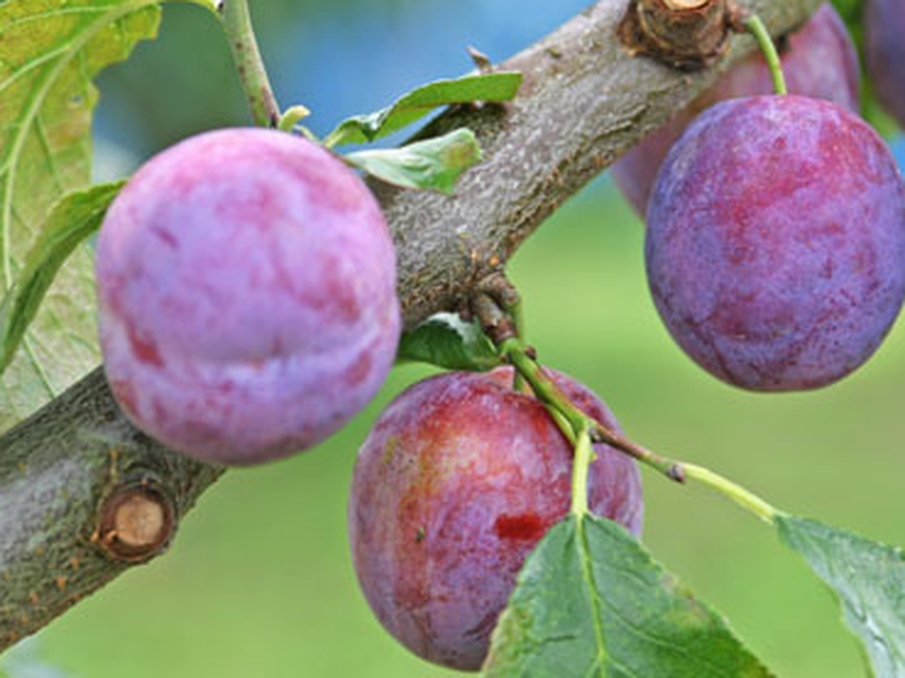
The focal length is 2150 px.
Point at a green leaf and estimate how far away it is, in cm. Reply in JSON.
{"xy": [615, 632], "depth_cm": 31.7}
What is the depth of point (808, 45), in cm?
45.1
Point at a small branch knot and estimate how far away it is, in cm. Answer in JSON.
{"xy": [681, 13], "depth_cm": 37.5}
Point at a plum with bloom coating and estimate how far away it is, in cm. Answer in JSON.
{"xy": [245, 297], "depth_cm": 27.3}
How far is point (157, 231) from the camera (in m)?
0.276
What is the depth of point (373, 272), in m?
0.283
